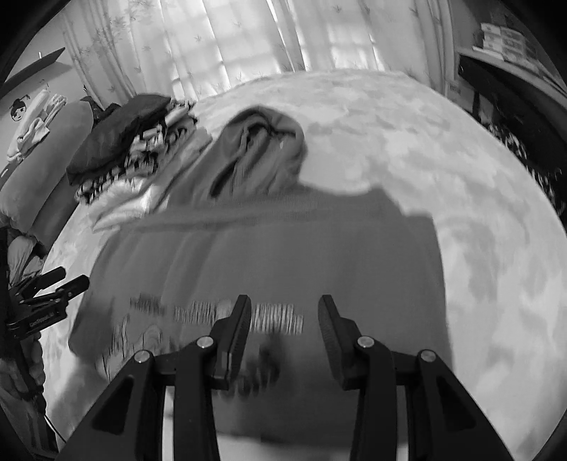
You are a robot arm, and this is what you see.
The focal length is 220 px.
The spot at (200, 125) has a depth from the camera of 605 millimetres.
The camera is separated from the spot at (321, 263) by 203 millimetres.
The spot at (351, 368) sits 68 millimetres from the camera.
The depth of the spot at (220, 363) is 68 millimetres.
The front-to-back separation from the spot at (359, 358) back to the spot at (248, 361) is 84 millimetres.
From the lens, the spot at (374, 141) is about 359 millimetres away.
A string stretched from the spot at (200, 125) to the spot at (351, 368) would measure 760 millimetres.
